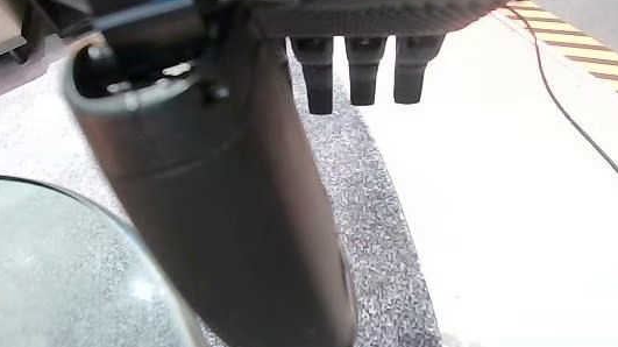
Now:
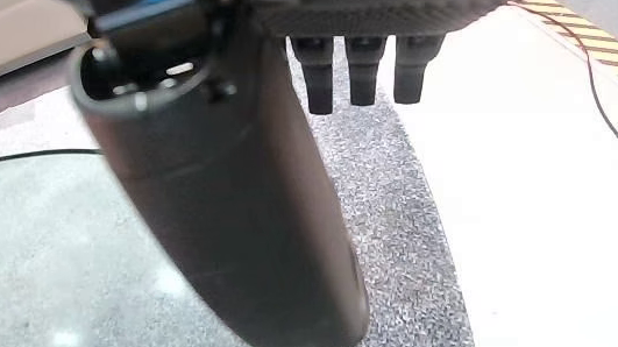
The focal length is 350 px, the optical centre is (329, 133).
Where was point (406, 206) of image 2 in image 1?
[368, 198]
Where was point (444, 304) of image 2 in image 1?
[408, 293]
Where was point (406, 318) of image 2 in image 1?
[372, 311]
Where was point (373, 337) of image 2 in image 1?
hidden
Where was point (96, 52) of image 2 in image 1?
on the gripper
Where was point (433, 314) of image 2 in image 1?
[398, 305]
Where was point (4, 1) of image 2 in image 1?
out of view
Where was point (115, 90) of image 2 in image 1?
on the gripper
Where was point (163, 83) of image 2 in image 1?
on the gripper
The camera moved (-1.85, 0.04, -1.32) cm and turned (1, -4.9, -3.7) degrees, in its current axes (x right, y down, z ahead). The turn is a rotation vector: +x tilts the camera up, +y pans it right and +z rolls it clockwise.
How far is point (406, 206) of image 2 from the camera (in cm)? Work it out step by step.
In image 1: (368, 198)
Lens distortion: small
Without the rotation = (368, 198) rotated by (-1, 4.9, 3.7) degrees = (394, 209)
Shift in x = 394 - 406 = -12 px
Pixels from centre = 394 - 329 = 65 px
Depth = (focal length · move right - pixels from centre · move ahead) / shift = (350 · (-1.85) - 65 · (-1.32)) / (-12) = (-647.5 - (-85.8)) / (-12) = -561.7 / (-12) = 46.8 cm
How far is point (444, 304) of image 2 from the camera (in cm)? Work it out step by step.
In image 1: (408, 293)
Lens distortion: small
Without the rotation = (408, 293) rotated by (-1, 4.9, 3.7) degrees = (430, 310)
Shift in x = 430 - 444 = -14 px
Pixels from centre = 430 - 329 = 101 px
Depth = (focal length · move right - pixels from centre · move ahead) / shift = (350 · (-1.85) - 101 · (-1.32)) / (-14) = (-647.5 - (-133.32)) / (-14) = -514.18 / (-14) = 36.7 cm
